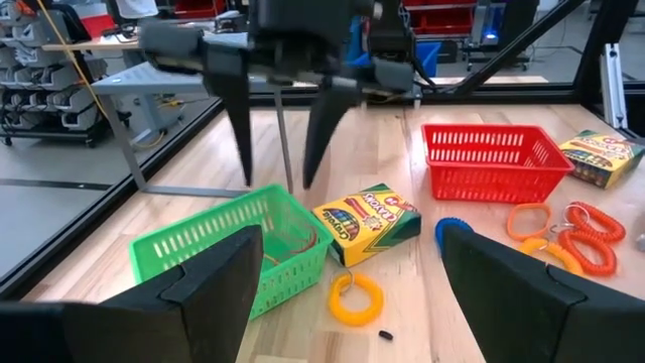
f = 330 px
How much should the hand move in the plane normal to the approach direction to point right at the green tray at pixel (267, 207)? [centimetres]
Left 7 centimetres and down 9 centimetres

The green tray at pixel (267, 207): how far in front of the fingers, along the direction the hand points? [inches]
9 inches

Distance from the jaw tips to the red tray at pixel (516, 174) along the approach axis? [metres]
0.24 metres

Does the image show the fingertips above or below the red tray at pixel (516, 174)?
Below

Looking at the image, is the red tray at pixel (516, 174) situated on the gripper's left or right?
Right

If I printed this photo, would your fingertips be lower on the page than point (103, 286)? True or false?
False

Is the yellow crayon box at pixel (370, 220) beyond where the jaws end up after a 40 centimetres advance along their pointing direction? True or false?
False

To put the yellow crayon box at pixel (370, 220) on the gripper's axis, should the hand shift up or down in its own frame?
Down

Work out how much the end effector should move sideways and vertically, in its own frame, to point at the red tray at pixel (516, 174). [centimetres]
Right 20 centimetres and down 6 centimetres

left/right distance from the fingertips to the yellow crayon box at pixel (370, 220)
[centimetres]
Right 4 centimetres

